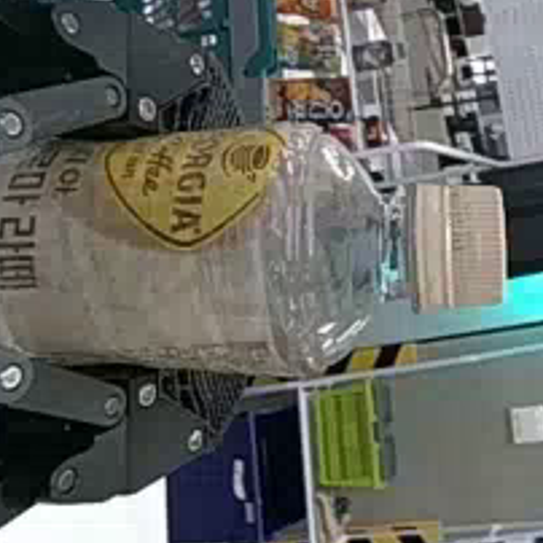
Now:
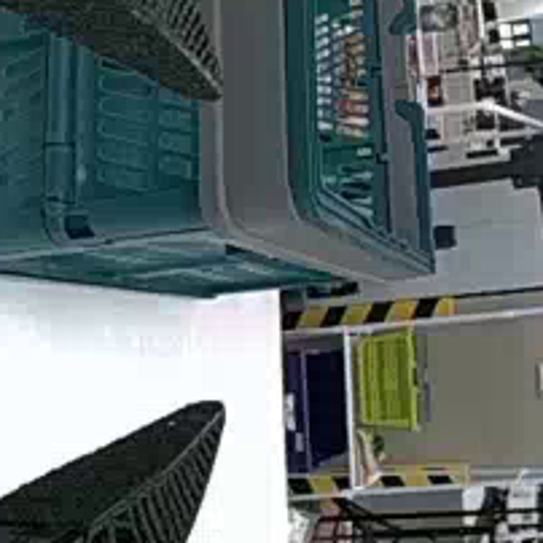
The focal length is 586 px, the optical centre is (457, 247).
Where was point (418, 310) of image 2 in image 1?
[379, 359]
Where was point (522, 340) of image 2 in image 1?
[489, 383]
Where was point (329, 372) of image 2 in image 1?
[283, 432]
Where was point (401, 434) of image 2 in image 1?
[365, 493]
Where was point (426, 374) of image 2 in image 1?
[388, 428]
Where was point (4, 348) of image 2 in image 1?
out of view
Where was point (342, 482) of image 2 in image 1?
out of view
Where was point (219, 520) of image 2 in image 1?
out of view
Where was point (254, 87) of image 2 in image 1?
out of view
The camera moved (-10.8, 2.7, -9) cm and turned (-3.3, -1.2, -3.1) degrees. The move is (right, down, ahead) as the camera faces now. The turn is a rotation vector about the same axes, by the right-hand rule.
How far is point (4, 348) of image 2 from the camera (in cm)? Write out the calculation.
In image 1: out of view, so can't triangulate
Depth by eye: about 39.5 cm
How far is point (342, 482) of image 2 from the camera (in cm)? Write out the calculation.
In image 1: out of view, so can't triangulate
Depth by eye: about 219.1 cm
